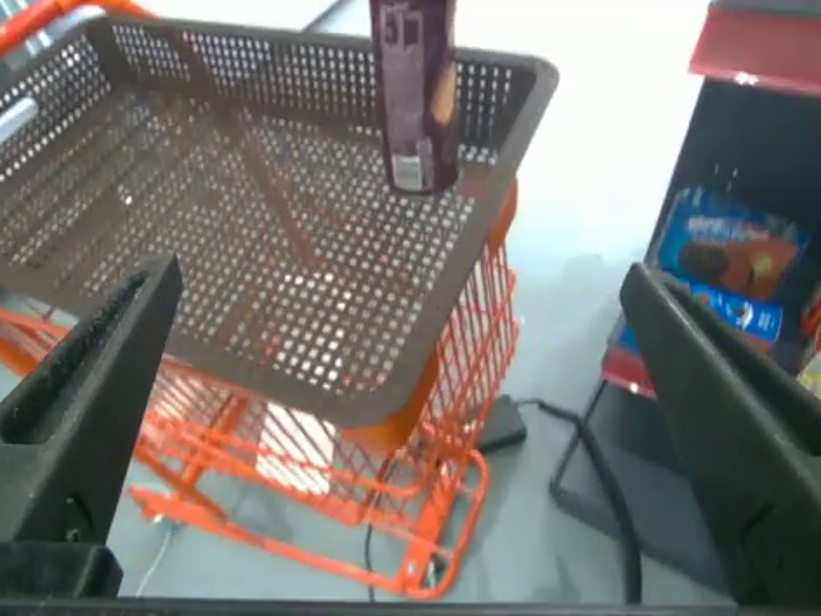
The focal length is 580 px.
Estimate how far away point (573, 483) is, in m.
0.967
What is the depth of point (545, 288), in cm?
129.1
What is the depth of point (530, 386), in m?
1.159
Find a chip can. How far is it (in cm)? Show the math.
Location: (412, 96)
Edges: (378, 93), (454, 92)
Apparent span = sqrt((454 - 378)**2 + (93 - 92)**2) = 76 px
Real span ~ 5.7 cm
Depth = focal length * real span / apparent span = 580 * 5.7 / 76 = 43.5 cm
